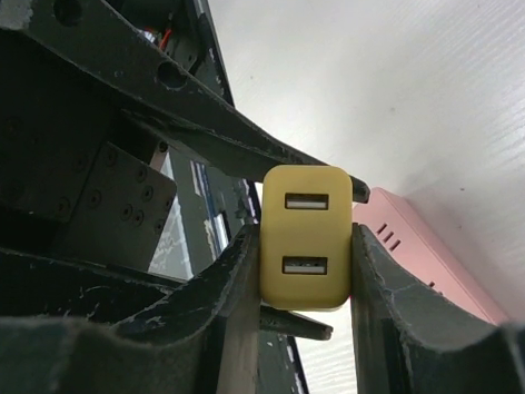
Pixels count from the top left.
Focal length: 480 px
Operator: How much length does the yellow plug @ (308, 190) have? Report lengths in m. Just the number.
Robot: 0.040
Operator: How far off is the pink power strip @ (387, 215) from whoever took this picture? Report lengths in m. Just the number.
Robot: 0.263
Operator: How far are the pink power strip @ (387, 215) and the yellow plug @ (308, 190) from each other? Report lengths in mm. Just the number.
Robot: 134
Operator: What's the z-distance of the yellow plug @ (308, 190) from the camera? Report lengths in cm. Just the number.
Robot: 13.7
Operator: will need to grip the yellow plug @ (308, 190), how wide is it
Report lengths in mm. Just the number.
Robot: 25
